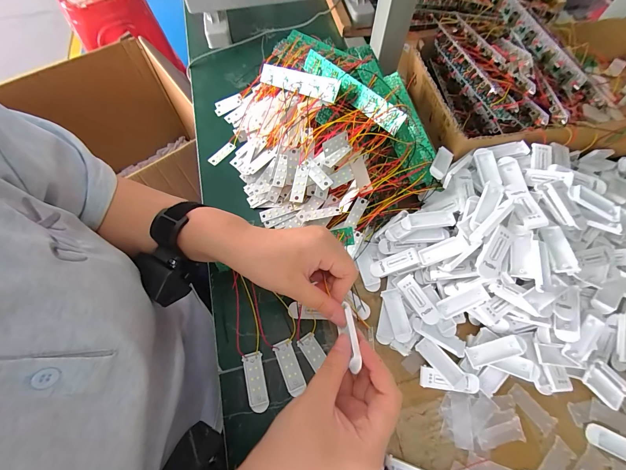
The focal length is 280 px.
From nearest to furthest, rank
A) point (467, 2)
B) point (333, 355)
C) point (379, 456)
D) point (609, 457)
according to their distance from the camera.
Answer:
point (379, 456) → point (333, 355) → point (609, 457) → point (467, 2)

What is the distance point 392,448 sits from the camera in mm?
283

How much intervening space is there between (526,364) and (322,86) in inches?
15.28

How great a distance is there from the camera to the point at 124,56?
1.01 m

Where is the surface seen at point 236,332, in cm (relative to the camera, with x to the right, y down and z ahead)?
(-9.0, 11.5, 33.1)

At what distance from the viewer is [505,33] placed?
1.235 feet

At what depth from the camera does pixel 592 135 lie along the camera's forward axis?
0.35m

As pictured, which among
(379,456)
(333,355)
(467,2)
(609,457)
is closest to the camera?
(379,456)

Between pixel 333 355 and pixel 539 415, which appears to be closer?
pixel 333 355

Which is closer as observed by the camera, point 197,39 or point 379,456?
point 379,456

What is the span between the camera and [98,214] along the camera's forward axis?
28.8cm

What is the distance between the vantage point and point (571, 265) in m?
0.28

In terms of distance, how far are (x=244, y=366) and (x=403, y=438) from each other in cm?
18.1

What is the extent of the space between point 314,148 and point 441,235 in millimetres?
182

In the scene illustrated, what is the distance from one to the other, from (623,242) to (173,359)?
1.681 feet

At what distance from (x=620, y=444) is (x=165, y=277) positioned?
472 millimetres

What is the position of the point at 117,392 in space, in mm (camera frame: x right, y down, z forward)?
(-139, 112, 201)

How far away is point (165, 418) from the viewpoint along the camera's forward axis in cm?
26.2

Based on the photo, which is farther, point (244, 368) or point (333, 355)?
point (244, 368)

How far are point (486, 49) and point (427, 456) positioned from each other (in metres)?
0.48

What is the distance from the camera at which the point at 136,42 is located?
0.96 m

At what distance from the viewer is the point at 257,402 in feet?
0.98

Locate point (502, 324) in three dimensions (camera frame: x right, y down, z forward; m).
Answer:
(0.202, 0.095, 0.302)
